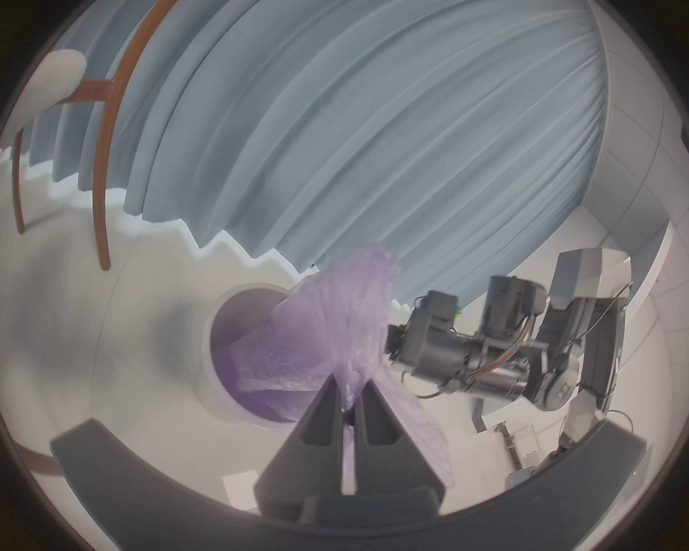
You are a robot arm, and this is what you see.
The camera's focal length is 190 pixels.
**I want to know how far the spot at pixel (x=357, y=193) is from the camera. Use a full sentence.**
Relative to the camera, the spot at pixel (x=357, y=193) sits at a depth of 22.5 in.

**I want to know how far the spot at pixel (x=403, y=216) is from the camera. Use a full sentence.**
Relative to the camera, the spot at pixel (x=403, y=216) sits at a depth of 26.2 in.

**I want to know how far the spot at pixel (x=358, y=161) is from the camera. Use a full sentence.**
Relative to the camera, the spot at pixel (x=358, y=161) sits at a depth of 20.3 in.

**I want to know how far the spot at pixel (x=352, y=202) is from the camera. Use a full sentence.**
Relative to the camera, the spot at pixel (x=352, y=202) sits at a depth of 23.2 in.

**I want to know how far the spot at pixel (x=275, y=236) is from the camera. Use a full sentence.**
Relative to the camera, the spot at pixel (x=275, y=236) sits at a depth of 24.0 in.

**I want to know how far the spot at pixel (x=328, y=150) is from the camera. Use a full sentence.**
Relative to the camera, the spot at pixel (x=328, y=150) sits at a depth of 17.0 in.

